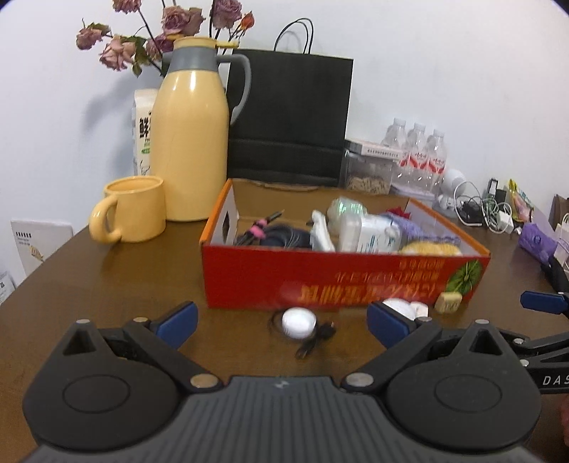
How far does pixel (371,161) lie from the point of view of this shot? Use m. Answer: about 0.512 m
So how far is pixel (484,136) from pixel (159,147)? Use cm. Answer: about 87.8 cm
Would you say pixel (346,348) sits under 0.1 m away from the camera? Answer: no
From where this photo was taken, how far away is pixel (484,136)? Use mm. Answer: about 608 mm
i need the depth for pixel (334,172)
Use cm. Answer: about 54.5 cm
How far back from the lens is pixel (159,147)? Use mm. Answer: about 373 mm
